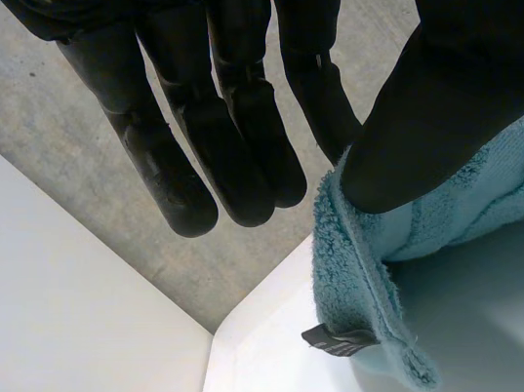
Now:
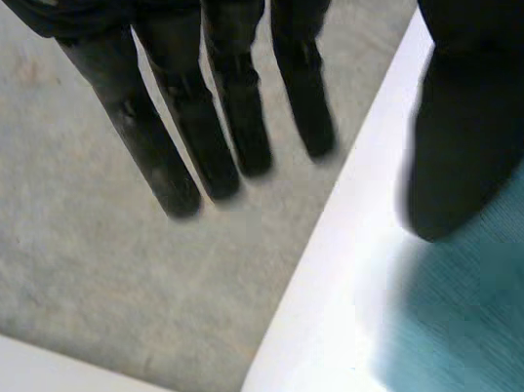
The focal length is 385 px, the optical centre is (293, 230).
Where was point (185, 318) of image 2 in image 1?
[201, 248]
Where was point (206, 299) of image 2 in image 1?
[222, 239]
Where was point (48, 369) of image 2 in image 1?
[87, 244]
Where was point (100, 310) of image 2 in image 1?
[138, 216]
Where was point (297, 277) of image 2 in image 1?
[300, 249]
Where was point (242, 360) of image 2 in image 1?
[232, 298]
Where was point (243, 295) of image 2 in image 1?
[252, 247]
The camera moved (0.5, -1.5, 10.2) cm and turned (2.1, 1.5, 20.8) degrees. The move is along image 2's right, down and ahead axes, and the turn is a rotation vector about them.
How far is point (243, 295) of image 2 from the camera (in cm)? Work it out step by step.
Same point in image 1: (252, 247)
Lens distortion: small
Without the rotation = (252, 247) rotated by (-2.1, -1.5, -20.8) degrees = (253, 276)
Disparity in y = 276 - 295 = -19 px
Pixels from centre = 276 - 230 = 46 px
Depth = (focal length * move down - pixels from centre * move ahead) / disparity = (385 * (-1.5) - 46 * 10.2) / (-19) = (-577.5 - 469.2) / (-19) = -1046.7 / (-19) = 55.1 cm
